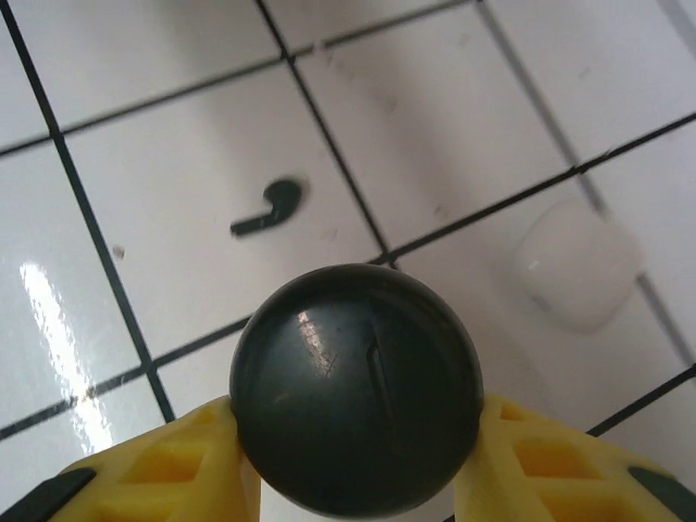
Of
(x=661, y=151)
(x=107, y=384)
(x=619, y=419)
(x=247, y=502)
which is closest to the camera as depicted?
(x=247, y=502)

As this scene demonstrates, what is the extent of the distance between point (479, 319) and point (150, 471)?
138mm

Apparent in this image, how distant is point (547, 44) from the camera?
0.688 ft

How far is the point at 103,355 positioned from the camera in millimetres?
155

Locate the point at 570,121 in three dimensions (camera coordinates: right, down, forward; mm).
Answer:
(105, -68, 202)

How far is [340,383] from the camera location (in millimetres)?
74

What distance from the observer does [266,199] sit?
0.563 ft

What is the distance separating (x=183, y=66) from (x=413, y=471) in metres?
0.181

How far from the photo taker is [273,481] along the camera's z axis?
0.080 meters

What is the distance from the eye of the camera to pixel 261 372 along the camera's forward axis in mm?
76

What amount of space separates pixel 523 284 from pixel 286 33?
151mm

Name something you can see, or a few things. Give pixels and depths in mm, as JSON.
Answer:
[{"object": "white case", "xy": [576, 266], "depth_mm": 169}, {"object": "round black charging case", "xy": [357, 381], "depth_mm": 73}]

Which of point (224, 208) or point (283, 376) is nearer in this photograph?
point (283, 376)

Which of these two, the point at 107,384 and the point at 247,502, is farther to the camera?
the point at 107,384

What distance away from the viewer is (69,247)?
161mm

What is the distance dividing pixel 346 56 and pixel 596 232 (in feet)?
0.432

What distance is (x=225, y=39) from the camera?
18.8cm

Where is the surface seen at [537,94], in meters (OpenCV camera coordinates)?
(0.090, -0.081, 0.203)
